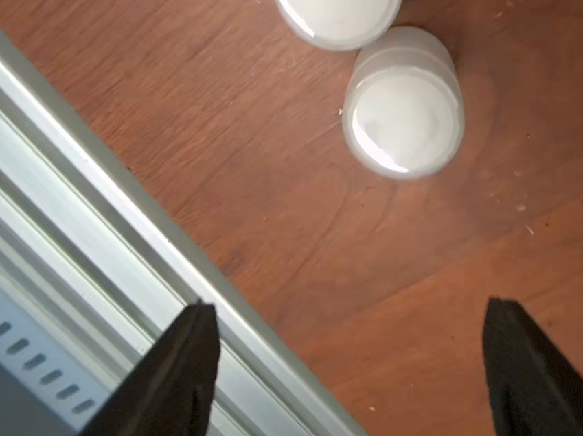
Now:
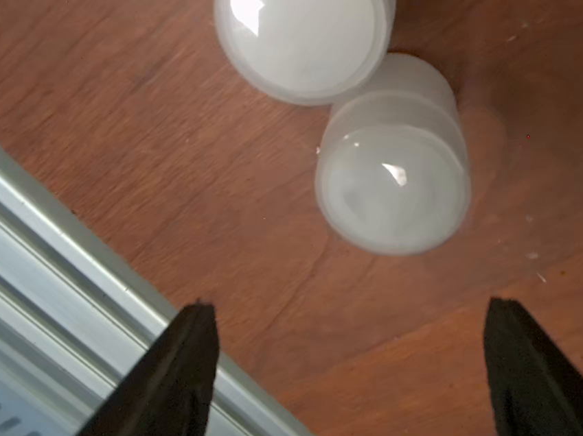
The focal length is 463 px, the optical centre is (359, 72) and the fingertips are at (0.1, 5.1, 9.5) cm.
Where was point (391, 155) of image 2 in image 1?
[403, 90]
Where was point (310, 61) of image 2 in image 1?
[342, 14]
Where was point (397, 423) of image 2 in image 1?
[403, 377]
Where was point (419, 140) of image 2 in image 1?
[424, 79]
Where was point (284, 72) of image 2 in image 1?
[322, 23]
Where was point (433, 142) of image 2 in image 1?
[435, 81]
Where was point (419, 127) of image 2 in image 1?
[425, 70]
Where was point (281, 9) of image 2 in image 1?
out of view
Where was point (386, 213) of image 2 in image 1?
[399, 142]
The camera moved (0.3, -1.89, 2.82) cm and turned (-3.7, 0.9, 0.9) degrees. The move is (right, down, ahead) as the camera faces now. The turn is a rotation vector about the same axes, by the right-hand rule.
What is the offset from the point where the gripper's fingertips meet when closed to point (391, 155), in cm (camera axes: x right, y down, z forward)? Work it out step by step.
Match in image 1: (403, 90)
Lens distortion: small
Without the rotation = (403, 90) rotated by (3.7, -0.9, -0.9) degrees = (396, 59)
Disparity in y = 59 - 155 = -96 px
Pixels from centre = 59 - 72 = -13 px
Depth = (focal length * move down - pixels from centre * move ahead) / disparity = (463 * (-1.89) - (-13) * 2.82) / (-96) = (-875.07 - (-36.66)) / (-96) = -838.41 / (-96) = 8.7 cm
Right of the camera = (x - centre x) * depth / focal length = (391 - 359) * 8.7 / 463 = 0.6 cm
Down from the camera = (y - centre y) * depth / focal length = (155 - 72) * 8.7 / 463 = 1.6 cm
Offset = (right, down, depth) - fingertips = (0.6, 1.6, 8.7) - (0.1, 5.1, 9.5) = (0.5, -3.5, -0.8) cm
Between the fingers? no
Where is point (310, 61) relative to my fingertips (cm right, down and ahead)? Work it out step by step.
Match in image 1: (342, 14)
Lens distortion: small
Without the rotation = (342, 14) rotated by (3.7, -0.9, -0.9) degrees = (333, -16)
Disparity in y = -16 - 61 = -77 px
Pixels from centre = -16 - 72 = -88 px
Depth = (focal length * move down - pixels from centre * move ahead) / disparity = (463 * (-1.89) - (-88) * 2.82) / (-77) = (-875.07 - (-248.16)) / (-77) = -626.91 / (-77) = 8.1 cm
Right of the camera = (x - centre x) * depth / focal length = (310 - 359) * 8.1 / 463 = -0.9 cm
Down from the camera = (y - centre y) * depth / focal length = (61 - 72) * 8.1 / 463 = -0.2 cm
Offset = (right, down, depth) - fingertips = (-0.9, -0.2, 8.1) - (0.1, 5.1, 9.5) = (-1.0, -5.3, -1.4) cm
Between the fingers? no
